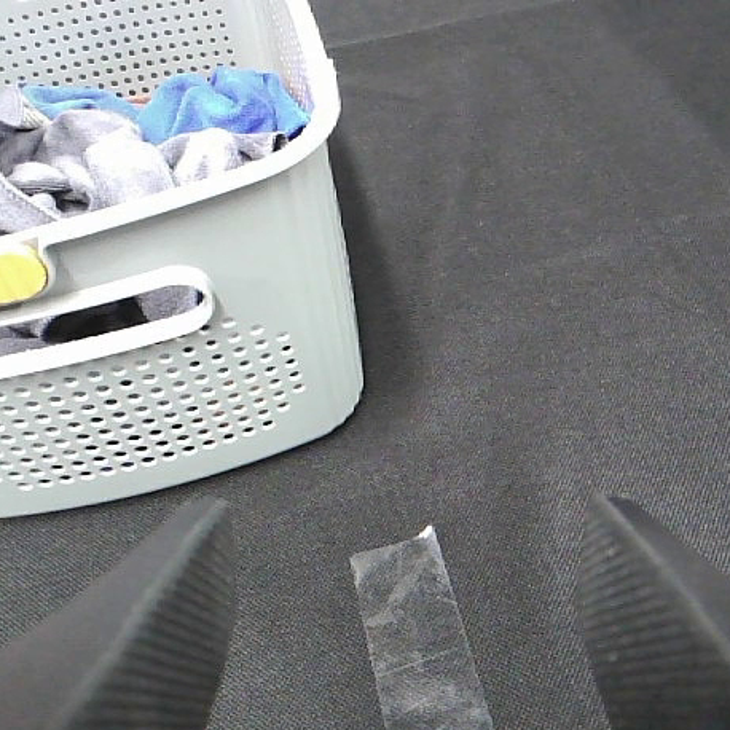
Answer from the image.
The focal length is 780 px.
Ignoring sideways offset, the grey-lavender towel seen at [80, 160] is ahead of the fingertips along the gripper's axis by 344 millimeters.
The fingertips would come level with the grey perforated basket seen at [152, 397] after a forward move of 226 millimeters.
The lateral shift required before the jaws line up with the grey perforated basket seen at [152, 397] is 111 millimeters left.
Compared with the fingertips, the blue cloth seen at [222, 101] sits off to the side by 108 millimeters left.
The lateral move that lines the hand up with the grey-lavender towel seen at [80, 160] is 172 millimeters left.
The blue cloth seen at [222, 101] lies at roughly 500 millimeters from the camera.
